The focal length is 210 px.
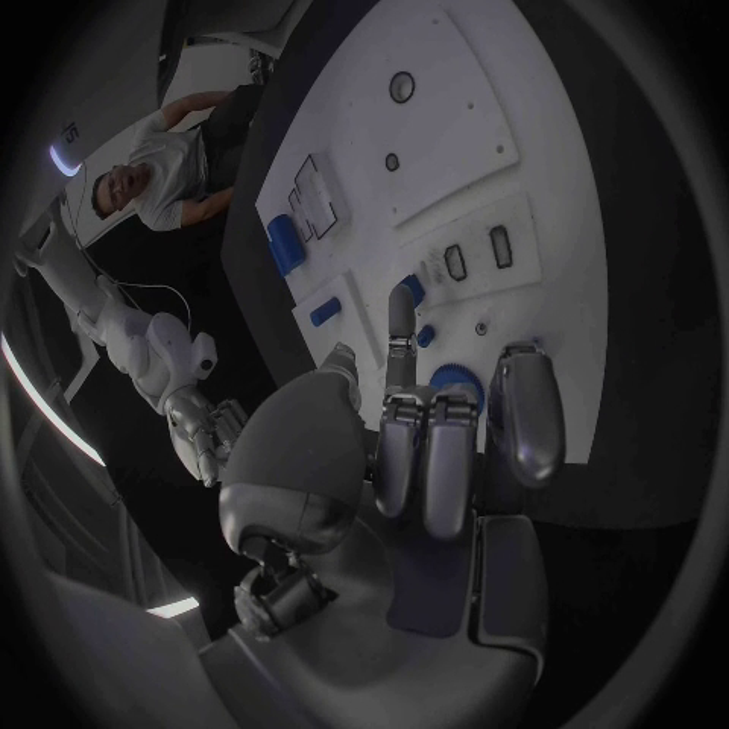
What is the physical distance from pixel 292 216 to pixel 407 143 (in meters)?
0.166

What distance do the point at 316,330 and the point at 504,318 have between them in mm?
228

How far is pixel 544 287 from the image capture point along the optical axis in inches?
4.55

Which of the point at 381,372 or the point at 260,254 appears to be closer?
the point at 381,372

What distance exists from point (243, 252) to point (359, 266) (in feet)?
0.970

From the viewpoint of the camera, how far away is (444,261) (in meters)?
0.149

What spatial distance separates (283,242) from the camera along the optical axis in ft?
0.731

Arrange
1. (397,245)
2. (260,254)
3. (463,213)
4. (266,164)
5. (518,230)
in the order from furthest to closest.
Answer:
1. (260,254)
2. (266,164)
3. (397,245)
4. (463,213)
5. (518,230)

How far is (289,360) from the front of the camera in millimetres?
410

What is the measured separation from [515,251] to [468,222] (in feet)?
0.121

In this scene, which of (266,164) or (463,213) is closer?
(463,213)

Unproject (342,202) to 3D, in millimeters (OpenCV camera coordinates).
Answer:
(-26, -127, 179)

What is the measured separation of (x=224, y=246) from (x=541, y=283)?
1.921ft

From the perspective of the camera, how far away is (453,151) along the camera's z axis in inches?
4.15

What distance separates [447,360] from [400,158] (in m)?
0.153

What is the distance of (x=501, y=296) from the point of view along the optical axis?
140 millimetres

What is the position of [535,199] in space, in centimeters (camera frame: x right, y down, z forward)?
(11.1, -8.9, 9.4)

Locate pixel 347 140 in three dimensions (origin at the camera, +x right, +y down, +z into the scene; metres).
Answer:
(-0.020, -0.167, 0.148)

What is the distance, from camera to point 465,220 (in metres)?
0.124

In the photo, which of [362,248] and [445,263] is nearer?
[445,263]

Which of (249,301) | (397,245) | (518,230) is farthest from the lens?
(249,301)

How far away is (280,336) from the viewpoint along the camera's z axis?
39.1 cm

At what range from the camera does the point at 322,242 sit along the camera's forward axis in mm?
222
